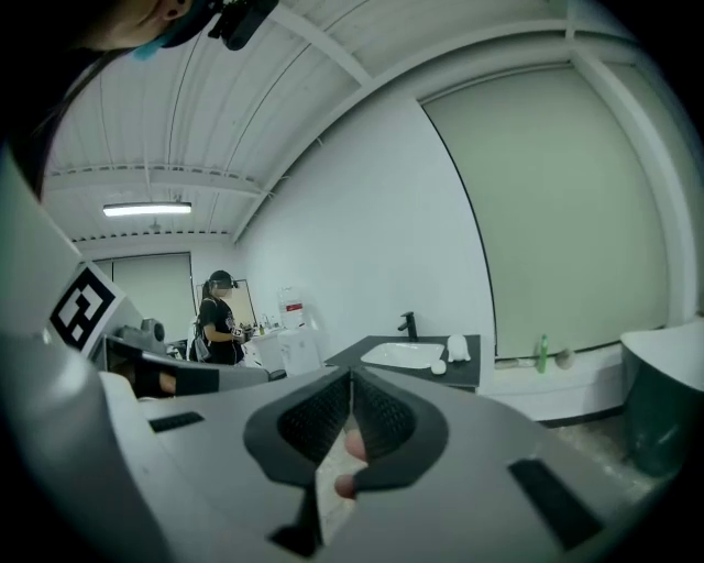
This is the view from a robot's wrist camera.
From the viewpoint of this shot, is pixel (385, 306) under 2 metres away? yes
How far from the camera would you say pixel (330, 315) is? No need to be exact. 1.5 metres
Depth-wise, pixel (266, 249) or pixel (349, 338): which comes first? pixel (349, 338)
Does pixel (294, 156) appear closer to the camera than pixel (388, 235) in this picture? no
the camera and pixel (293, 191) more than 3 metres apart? no
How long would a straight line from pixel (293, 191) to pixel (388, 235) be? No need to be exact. 1.3 metres
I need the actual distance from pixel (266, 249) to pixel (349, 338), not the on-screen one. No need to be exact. 1.8 metres
